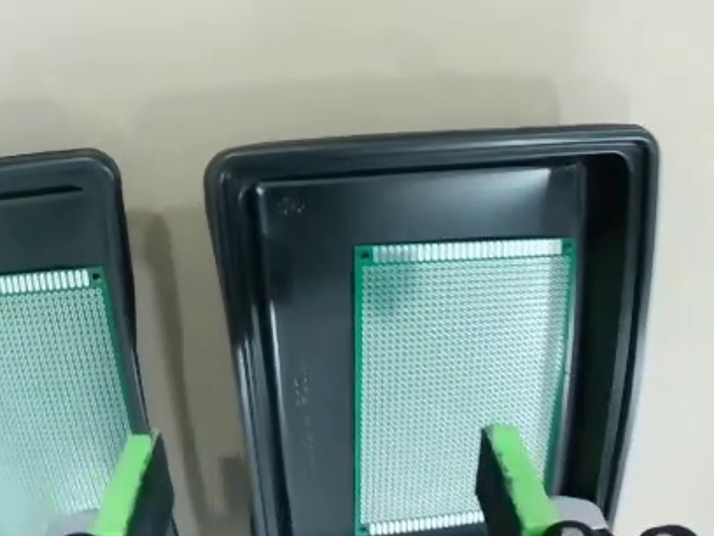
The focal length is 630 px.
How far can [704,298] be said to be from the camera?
0.239m

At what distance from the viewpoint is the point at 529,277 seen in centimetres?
22.1

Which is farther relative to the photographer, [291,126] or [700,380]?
[700,380]

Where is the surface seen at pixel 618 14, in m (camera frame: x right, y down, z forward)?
(0.094, -0.089, 0.200)

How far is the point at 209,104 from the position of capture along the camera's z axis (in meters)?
0.187

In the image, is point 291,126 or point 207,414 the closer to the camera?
point 291,126

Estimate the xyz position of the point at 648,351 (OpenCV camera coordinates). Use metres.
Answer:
(0.120, 0.035, 0.240)

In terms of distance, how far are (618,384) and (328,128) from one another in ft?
0.439

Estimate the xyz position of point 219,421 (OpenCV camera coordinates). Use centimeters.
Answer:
(-4.9, 5.5, 21.8)

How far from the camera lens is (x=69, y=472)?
0.212 metres

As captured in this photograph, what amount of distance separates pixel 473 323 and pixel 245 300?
86 millimetres

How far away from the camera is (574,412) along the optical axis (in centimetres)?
23.3

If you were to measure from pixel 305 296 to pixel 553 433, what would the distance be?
0.385ft

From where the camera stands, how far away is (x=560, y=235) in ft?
0.713

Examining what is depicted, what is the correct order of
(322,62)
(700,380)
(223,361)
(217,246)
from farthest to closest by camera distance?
1. (700,380)
2. (223,361)
3. (322,62)
4. (217,246)

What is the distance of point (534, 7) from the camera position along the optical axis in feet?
0.639

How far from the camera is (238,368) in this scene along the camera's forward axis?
0.180 metres

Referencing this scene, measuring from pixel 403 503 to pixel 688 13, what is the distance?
0.724ft

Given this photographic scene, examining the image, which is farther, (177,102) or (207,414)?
(207,414)

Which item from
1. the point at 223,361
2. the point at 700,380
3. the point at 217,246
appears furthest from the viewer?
the point at 700,380

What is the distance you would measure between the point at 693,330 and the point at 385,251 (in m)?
0.142

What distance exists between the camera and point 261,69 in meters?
0.187

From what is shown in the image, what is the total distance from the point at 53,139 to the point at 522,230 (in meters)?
0.160
